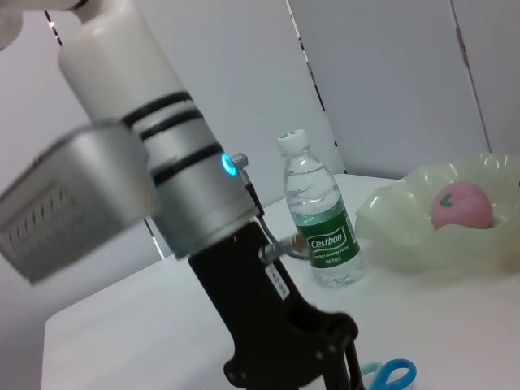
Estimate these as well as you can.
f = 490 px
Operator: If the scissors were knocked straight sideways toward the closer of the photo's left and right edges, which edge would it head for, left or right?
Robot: right
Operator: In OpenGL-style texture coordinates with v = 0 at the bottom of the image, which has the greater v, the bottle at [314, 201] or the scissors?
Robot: the bottle
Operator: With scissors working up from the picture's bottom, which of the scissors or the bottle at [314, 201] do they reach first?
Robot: the scissors
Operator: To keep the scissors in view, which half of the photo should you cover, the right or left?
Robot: left
